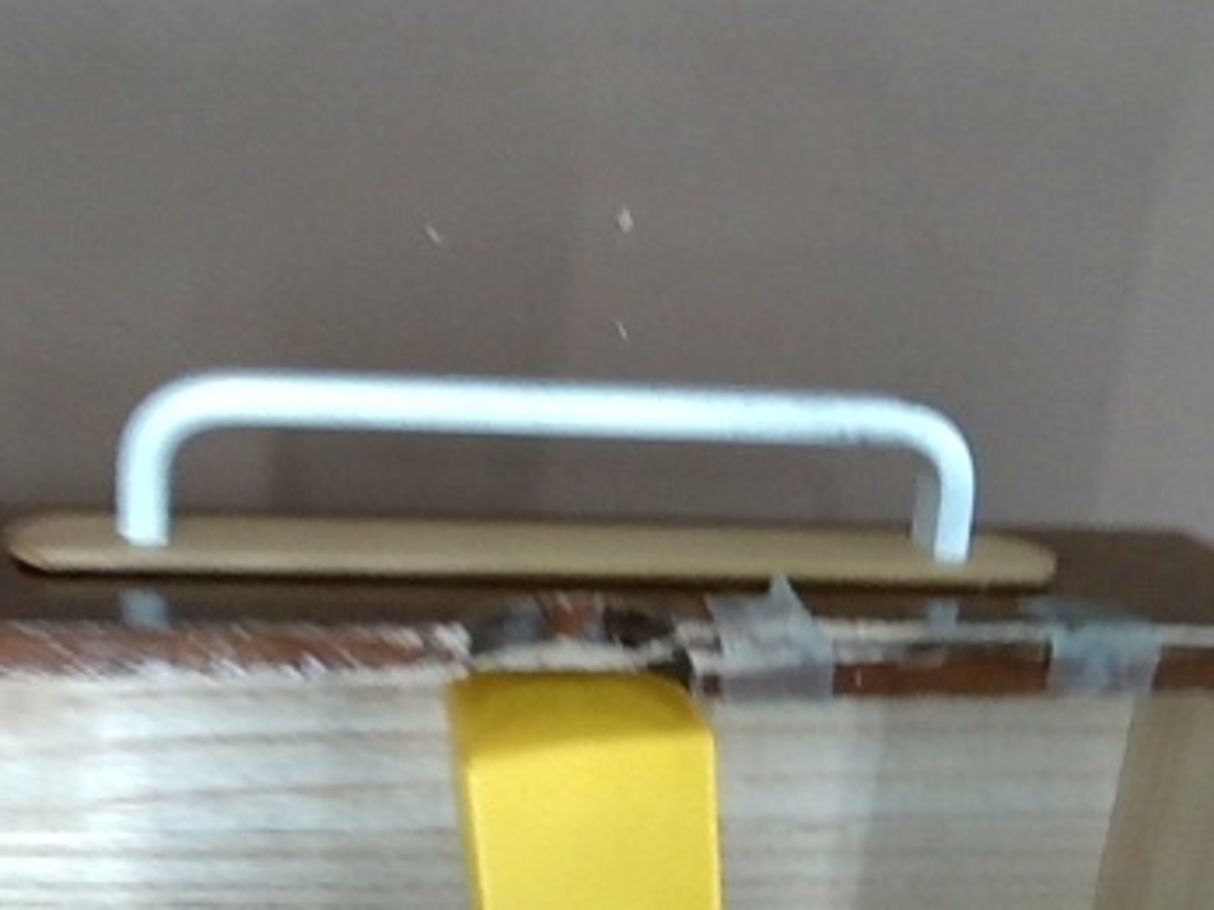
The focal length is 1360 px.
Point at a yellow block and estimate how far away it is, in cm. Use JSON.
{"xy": [586, 771], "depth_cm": 25.2}
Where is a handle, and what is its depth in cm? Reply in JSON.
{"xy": [197, 404], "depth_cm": 24.3}
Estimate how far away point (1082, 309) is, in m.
0.412
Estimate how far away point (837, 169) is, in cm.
38.7
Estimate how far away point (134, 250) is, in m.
0.368
